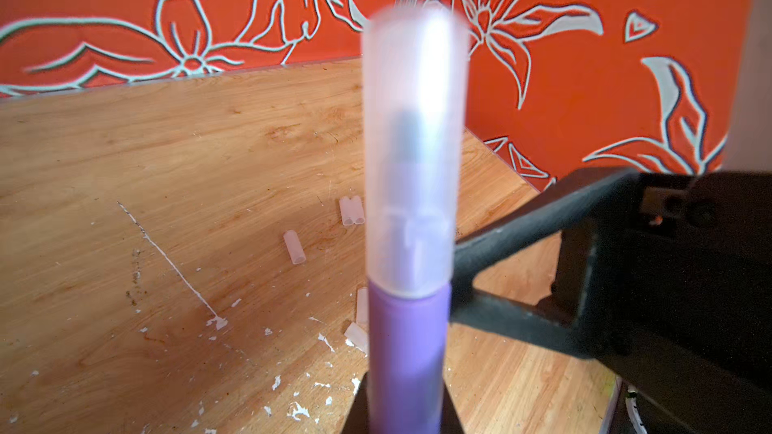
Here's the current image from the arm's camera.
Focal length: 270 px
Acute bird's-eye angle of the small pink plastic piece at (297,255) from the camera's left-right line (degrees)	59
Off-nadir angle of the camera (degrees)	41
